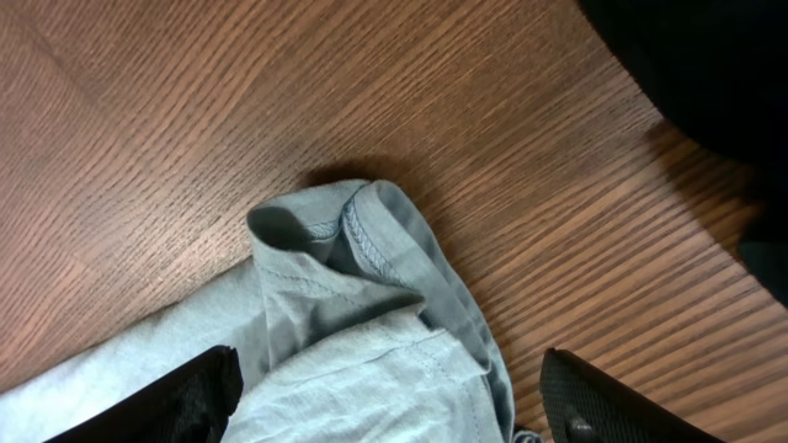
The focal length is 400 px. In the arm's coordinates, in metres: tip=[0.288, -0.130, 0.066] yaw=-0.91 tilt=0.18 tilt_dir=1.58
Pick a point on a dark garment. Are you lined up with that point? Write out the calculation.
Dark garment: at (698, 48)
Spot straight below the gripper: (415, 255)
Error right in the picture ≈ 0.088 m
Error up in the picture ≈ 0.076 m
Picture right, in the arm's axes = (cos(yaw), sin(yaw)) = (cos(-0.91), sin(-0.91)) = (0.614, -0.790)
Picture up, in the arm's axes = (-sin(yaw), cos(yaw)) = (0.790, 0.614)
Move = error right × picture right + error up × picture up = 0.088 × (0.614, -0.790) + 0.076 × (0.790, 0.614) = (0.114, -0.023) m
New position = tip + move = (0.288, -0.130) + (0.114, -0.023) = (0.402, -0.153) m
Distance to move = √(0.114² + (-0.023)²) = 0.116 m
Lined up (within 0.02 m)? 0.116 ≥ 0.02, so no
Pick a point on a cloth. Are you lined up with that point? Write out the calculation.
Cloth: at (346, 314)
Spot straight below the gripper: (415, 255)
Error right in the picture ≈ -0.029 m
Error up in the picture ≈ -0.029 m
Picture right, in the arm's axes = (cos(yaw), sin(yaw)) = (cos(-0.91), sin(-0.91)) = (0.614, -0.790)
Picture up, in the arm's axes = (-sin(yaw), cos(yaw)) = (0.790, 0.614)
Move = error right × picture right + error up × picture up = -0.029 × (0.614, -0.790) + (-0.029) × (0.790, 0.614) = (-0.041, 0.005) m
New position = tip + move = (0.288, -0.130) + (-0.041, 0.005) = (0.247, -0.125) m
Distance to move = √((-0.041)² + 0.005²) = 0.041 m
Lined up (within 0.02 m)? 0.041 ≥ 0.02, so no
